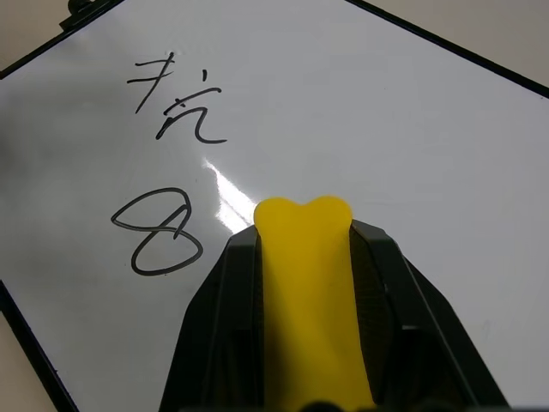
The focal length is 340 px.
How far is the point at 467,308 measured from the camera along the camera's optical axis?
0.342ft

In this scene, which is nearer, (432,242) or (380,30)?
(432,242)

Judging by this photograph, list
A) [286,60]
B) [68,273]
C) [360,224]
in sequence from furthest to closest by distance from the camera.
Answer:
[286,60]
[68,273]
[360,224]

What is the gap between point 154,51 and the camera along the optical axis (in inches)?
6.30

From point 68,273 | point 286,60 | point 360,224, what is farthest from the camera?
point 286,60

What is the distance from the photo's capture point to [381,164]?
12.5cm

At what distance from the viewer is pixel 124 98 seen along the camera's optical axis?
0.15 m

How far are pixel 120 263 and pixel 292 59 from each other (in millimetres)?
110

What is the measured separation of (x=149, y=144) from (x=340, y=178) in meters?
0.08

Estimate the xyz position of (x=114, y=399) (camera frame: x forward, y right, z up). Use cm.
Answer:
(10.3, -4.8, -6.0)

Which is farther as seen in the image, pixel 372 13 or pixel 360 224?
pixel 372 13

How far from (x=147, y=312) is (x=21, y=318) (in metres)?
0.05

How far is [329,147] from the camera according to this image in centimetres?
13.0

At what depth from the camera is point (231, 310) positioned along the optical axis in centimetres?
6.5

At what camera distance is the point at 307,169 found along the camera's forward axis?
0.13 m

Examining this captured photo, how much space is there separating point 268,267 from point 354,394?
1.40 inches

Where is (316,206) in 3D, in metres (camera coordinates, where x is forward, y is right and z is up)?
(0.097, 0.013, 0.000)

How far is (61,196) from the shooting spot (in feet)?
0.44

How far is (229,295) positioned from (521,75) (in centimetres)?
14.7

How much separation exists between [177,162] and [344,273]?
0.266ft

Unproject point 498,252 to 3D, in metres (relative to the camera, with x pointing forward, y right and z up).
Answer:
(0.109, 0.074, -0.015)

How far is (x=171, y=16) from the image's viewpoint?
0.17 m
